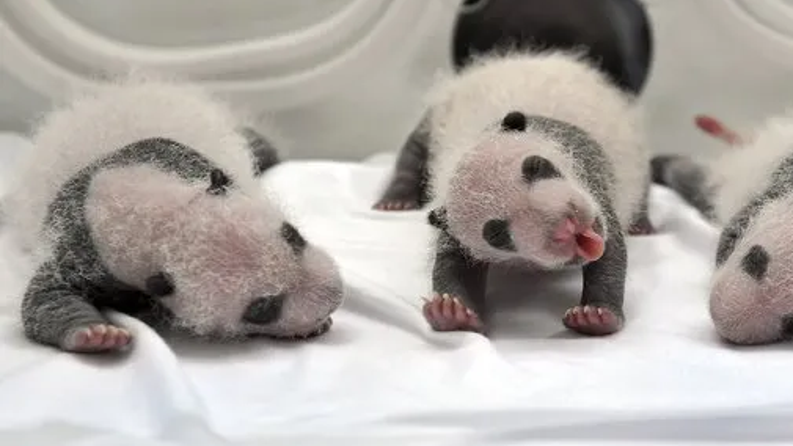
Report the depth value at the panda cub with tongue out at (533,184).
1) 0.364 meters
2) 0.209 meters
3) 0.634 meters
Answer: 3) 0.634 meters
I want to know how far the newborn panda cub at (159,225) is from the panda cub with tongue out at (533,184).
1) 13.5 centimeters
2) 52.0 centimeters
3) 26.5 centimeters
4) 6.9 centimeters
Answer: 1) 13.5 centimeters
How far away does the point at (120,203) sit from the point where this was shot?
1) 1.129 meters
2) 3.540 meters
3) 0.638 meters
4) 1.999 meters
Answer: 3) 0.638 meters
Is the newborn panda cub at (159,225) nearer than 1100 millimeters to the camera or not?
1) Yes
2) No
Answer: 1) Yes
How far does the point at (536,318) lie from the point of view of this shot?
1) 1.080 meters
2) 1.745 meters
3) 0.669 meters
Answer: 3) 0.669 meters
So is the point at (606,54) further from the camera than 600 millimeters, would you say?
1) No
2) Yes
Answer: 2) Yes
